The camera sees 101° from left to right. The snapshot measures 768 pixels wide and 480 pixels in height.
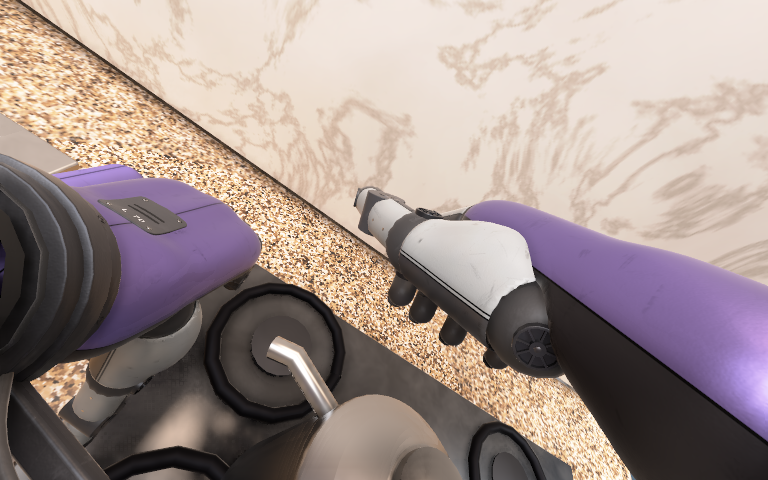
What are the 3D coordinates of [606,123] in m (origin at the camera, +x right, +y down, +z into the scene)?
(0.343, -0.180, 0.491)

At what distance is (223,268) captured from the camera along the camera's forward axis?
0.735 feet

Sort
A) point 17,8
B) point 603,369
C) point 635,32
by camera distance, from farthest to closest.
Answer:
1. point 17,8
2. point 635,32
3. point 603,369

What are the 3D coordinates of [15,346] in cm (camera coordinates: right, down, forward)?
(-11.8, 3.4, 10.2)

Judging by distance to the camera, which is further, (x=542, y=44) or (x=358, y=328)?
(x=358, y=328)

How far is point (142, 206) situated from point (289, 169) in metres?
0.53

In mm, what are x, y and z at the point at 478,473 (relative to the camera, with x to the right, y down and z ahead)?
(169, 419, 571)

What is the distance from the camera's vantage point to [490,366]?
0.28 m

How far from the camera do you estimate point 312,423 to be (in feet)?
0.98

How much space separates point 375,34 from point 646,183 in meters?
0.50

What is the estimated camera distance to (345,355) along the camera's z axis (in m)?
0.57

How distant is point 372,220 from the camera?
0.22 m

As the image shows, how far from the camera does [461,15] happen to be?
460mm

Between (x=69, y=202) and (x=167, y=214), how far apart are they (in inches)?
3.73

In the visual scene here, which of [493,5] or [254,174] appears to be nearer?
[493,5]

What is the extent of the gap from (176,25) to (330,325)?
2.023ft

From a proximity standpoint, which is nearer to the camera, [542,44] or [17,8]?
[542,44]

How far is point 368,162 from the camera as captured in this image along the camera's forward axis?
0.64 m

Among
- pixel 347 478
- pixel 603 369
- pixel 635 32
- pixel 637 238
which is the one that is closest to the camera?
pixel 603 369

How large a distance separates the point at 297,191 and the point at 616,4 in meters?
0.63

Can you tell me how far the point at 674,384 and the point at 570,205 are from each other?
1.937ft

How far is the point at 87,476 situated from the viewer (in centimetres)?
10.0

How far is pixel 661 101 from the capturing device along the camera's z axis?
0.46m
